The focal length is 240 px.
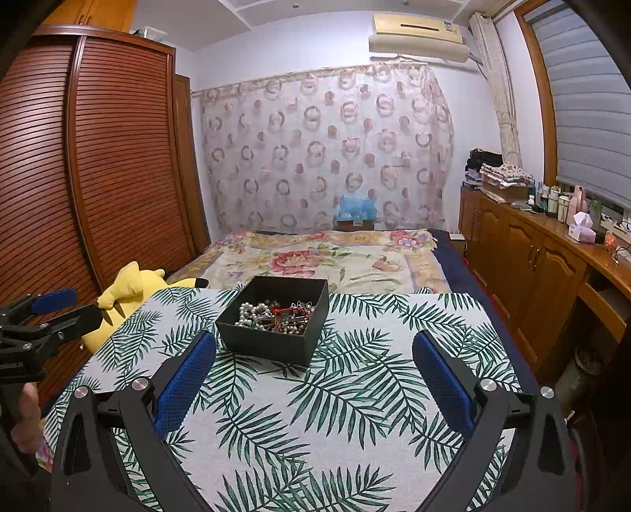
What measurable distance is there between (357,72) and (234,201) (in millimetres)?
1700

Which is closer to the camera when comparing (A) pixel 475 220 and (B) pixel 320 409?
(B) pixel 320 409

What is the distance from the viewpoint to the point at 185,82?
65.62 inches

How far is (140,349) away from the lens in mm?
327

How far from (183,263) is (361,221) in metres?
1.414

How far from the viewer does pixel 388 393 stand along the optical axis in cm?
24.5

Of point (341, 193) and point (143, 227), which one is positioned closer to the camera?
point (143, 227)

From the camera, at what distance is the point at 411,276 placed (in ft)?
3.324

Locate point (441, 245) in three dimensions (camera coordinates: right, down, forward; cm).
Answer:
(72.7, -11.7, 125.6)

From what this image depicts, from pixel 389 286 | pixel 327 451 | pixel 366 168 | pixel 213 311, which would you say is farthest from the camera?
pixel 366 168

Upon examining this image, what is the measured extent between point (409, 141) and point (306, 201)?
1.086 meters

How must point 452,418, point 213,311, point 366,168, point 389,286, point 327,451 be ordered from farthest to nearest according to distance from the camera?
point 366,168 → point 389,286 → point 213,311 → point 327,451 → point 452,418

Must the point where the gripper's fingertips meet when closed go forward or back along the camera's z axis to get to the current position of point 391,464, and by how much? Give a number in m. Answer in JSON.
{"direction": "forward", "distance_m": 0.037}

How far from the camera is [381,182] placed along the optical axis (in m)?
2.000

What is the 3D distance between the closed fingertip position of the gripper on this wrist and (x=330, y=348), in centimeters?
20.9

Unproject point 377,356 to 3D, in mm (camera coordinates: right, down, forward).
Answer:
(84, 120, 298)

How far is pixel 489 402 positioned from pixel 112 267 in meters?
1.217

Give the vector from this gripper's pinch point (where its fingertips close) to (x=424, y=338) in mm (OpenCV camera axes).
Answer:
(48, -4, -32)

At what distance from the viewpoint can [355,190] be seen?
81.92 inches

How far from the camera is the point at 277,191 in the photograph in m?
2.168

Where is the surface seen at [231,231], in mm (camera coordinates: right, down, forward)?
(-864, -362, 2422)

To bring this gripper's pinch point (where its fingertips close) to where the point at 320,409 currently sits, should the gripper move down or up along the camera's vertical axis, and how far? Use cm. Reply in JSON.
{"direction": "down", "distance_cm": 12.4}

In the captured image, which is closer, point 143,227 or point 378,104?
point 143,227

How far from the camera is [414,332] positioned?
0.326m

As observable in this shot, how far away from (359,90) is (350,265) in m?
1.599

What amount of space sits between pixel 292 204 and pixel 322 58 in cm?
144.8

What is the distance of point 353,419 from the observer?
22.1cm
